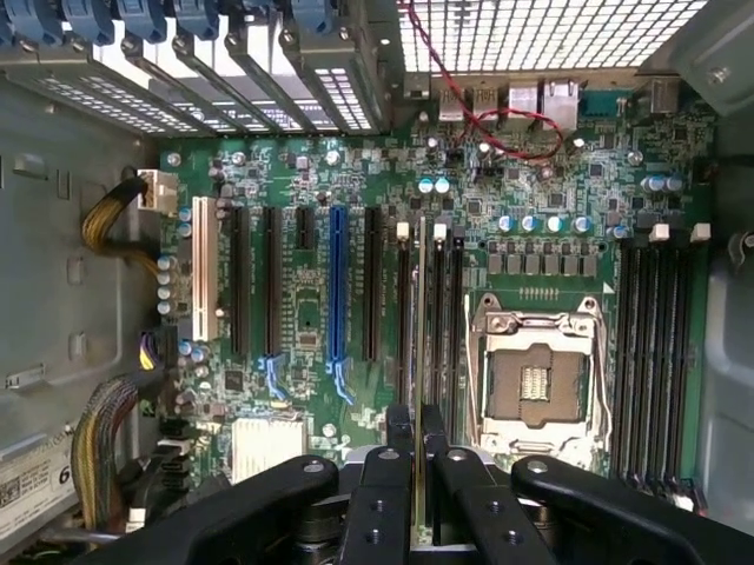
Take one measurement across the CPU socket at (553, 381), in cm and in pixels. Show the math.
Real span: about 7.0 cm
Opposite edges: (481, 381), (603, 381)
Span in the image = 603 - 481 = 122 px
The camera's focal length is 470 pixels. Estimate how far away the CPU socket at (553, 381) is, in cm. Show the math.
Distance from the camera = focal length * real span / span in the image = 470 * 7.0 / 122 = 27.0 cm
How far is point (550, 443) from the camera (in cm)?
26.6
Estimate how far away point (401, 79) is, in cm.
23.9
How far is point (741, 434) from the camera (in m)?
0.226
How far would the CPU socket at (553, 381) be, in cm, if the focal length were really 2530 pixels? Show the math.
Distance from the camera = focal length * real span / span in the image = 2530 * 7.0 / 122 = 145.2 cm
